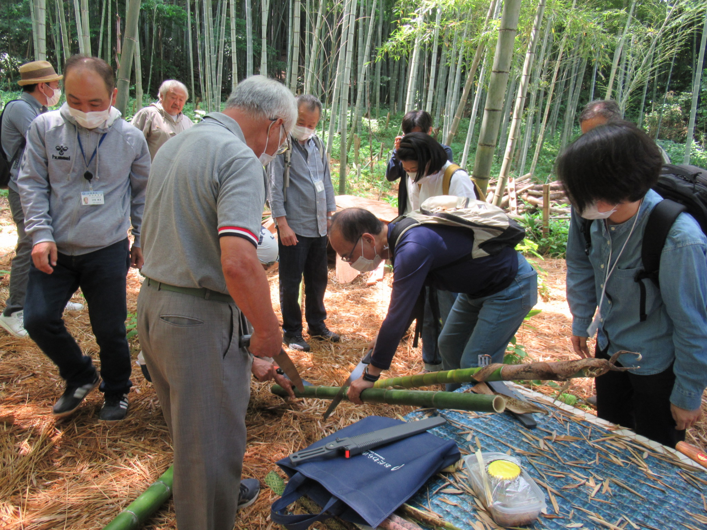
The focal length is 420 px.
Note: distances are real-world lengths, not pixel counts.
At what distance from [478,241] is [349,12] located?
5.33 metres

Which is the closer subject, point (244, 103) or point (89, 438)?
point (244, 103)

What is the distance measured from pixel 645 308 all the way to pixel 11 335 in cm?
424

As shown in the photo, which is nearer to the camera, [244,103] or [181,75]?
[244,103]

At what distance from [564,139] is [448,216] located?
14.5 m

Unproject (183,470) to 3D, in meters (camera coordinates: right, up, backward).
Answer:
(-0.60, -0.73, -1.51)

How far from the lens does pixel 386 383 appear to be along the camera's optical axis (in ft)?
7.30

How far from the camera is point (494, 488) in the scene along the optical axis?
1.40 m

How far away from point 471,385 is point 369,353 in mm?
553

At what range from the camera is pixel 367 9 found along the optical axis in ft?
38.0

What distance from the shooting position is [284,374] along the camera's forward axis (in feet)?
7.73

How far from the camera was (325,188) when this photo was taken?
12.2 feet

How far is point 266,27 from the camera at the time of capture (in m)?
6.42

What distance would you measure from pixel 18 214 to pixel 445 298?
3.28 meters

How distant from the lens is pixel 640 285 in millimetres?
1733

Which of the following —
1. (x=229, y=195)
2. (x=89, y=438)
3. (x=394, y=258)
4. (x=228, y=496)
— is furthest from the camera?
(x=89, y=438)

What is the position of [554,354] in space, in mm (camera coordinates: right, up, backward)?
(1756, -780, -3691)

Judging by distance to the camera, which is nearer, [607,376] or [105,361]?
[607,376]

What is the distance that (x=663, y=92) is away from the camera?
18.7 meters

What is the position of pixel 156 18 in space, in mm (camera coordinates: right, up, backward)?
(-7863, 9849, -16875)

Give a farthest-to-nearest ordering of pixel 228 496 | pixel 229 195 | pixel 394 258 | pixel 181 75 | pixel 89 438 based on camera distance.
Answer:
pixel 181 75 > pixel 89 438 > pixel 394 258 > pixel 228 496 > pixel 229 195

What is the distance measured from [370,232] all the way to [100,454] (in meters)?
1.82

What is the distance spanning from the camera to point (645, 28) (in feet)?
38.5
